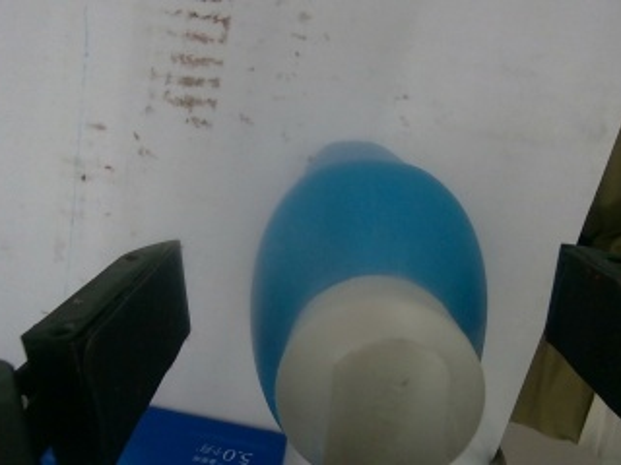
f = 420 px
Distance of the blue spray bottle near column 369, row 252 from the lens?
Maybe 3 in.
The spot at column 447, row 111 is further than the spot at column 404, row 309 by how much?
I'd say 7 in.
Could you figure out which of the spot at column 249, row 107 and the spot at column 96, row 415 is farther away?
The spot at column 249, row 107 sits farther back.
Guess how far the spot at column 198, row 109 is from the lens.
Maybe 9 in.
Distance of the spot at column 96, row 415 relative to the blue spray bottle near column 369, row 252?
Straight line: 2 in.
